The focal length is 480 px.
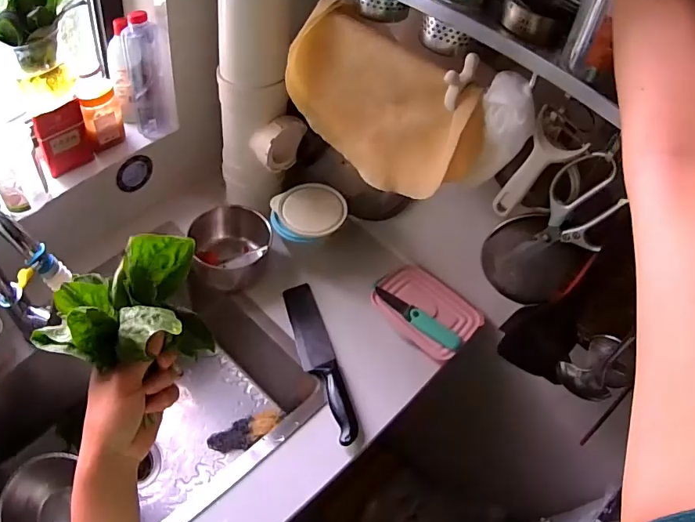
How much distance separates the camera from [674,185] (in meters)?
0.188

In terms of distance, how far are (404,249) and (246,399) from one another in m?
0.413

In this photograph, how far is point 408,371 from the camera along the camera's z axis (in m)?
0.761

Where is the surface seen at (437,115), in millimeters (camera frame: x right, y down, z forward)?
(98, -156, 497)

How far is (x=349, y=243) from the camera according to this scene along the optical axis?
0.880m

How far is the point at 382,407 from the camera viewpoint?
710 mm

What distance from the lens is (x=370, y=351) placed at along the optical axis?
76.3 centimetres

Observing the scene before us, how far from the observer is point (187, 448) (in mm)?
806

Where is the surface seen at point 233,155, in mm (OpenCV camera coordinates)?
(-195, -182, 805)

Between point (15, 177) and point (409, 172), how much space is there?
0.572 m

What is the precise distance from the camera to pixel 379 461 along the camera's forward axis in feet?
4.608

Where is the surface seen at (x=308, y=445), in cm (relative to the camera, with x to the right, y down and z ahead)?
(-5.4, 26.0, 64.7)

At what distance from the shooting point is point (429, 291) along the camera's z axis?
2.698 feet

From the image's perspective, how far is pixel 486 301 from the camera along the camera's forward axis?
84.4 cm

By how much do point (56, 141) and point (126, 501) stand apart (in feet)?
2.038
